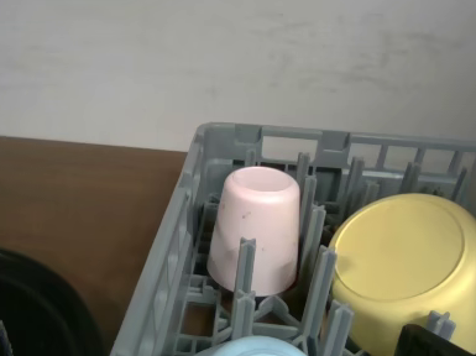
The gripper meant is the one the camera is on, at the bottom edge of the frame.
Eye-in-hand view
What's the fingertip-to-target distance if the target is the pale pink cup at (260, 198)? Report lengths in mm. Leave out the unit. 204
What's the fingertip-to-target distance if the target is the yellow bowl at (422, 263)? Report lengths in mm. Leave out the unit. 211
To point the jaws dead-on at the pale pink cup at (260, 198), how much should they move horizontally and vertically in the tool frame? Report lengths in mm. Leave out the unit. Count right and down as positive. [42, 52]
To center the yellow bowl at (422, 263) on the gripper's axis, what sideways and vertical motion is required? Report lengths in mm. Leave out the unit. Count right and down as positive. [139, 73]
